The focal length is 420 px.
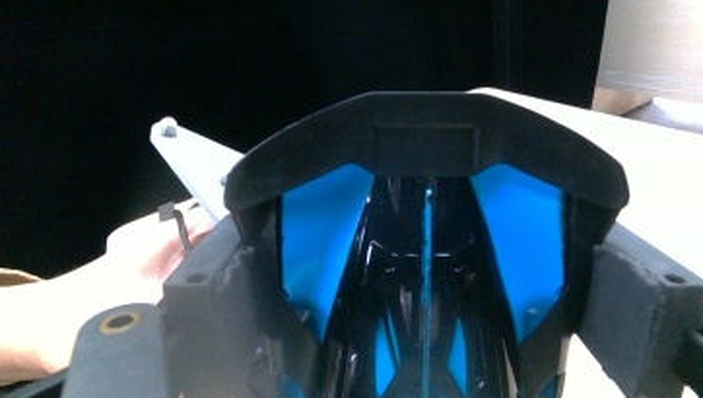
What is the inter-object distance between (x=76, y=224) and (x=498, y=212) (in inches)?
38.86

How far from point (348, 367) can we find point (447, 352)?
19mm

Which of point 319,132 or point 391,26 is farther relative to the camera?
point 391,26

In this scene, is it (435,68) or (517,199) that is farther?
(435,68)

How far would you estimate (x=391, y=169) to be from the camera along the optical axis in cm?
6.7

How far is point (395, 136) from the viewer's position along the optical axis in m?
0.066

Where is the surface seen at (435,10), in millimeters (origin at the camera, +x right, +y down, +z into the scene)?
(236, -523, 1165)

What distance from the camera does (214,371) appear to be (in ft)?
0.221

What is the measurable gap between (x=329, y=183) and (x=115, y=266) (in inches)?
5.95

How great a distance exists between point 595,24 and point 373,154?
4.842 ft

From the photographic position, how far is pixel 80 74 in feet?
2.565

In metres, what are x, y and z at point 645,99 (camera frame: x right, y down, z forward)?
(1.424, -0.480, 1.959)

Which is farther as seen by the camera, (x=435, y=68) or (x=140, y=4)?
(x=435, y=68)

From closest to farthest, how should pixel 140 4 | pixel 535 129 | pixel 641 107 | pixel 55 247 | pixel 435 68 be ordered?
pixel 535 129, pixel 140 4, pixel 55 247, pixel 435 68, pixel 641 107

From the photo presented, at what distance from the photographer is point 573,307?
2.91 inches

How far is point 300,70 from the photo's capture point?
1001 mm

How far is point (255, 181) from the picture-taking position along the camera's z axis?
0.229 ft

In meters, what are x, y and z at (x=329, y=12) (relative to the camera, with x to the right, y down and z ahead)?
(-0.051, -0.436, 0.996)

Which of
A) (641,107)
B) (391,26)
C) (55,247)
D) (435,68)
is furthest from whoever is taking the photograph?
(641,107)

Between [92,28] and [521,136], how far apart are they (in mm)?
900

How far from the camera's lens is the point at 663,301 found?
60 millimetres

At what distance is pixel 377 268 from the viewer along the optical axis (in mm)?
82

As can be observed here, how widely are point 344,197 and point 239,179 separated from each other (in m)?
0.018
